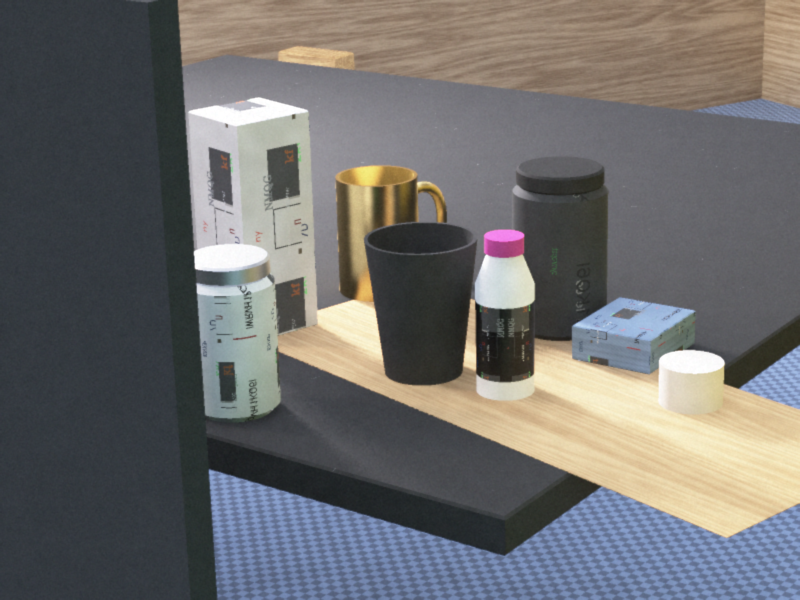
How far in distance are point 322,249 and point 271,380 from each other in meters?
0.43

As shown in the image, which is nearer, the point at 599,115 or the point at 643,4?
the point at 599,115

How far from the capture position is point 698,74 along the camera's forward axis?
5.66 meters

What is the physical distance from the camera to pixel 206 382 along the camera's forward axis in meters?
1.34

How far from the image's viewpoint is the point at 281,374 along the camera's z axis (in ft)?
4.74

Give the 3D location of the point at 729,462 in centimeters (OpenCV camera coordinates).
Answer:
(23.1, 11.4, 125.9)

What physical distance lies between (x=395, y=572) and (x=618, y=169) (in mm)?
973

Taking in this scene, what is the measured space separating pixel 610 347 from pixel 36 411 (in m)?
0.61

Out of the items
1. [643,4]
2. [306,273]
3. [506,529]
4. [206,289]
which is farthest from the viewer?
[643,4]

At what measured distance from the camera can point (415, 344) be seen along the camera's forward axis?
139.8 cm

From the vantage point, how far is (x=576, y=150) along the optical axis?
2.11 metres

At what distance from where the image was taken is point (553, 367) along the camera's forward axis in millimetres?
1443

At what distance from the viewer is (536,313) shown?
1.49 meters

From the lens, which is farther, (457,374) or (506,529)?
(457,374)

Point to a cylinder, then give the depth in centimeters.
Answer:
(691, 382), 133.5 centimeters

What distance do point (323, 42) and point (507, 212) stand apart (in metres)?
3.16

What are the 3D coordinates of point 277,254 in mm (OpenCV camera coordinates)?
(-103, -38, 1509)

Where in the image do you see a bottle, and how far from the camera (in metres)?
(505, 320), 1.358 metres

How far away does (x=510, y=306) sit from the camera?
4.444ft
